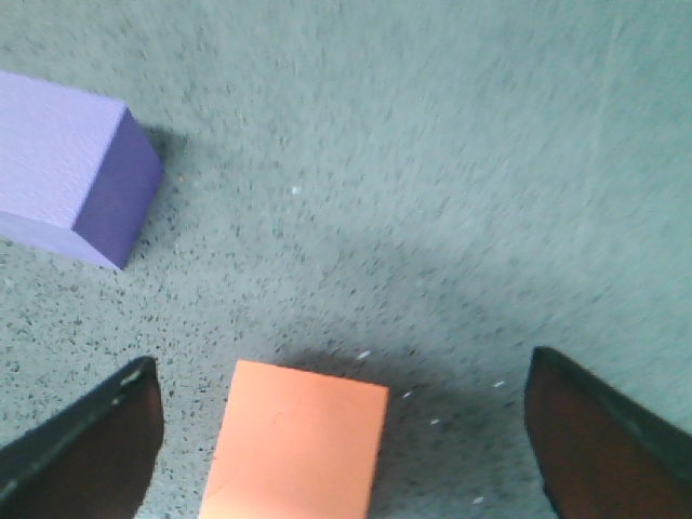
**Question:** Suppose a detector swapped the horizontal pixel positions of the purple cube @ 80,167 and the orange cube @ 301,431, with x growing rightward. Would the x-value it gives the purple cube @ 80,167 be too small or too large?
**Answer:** too large

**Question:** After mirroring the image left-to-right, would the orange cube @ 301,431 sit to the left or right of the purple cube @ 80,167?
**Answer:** left

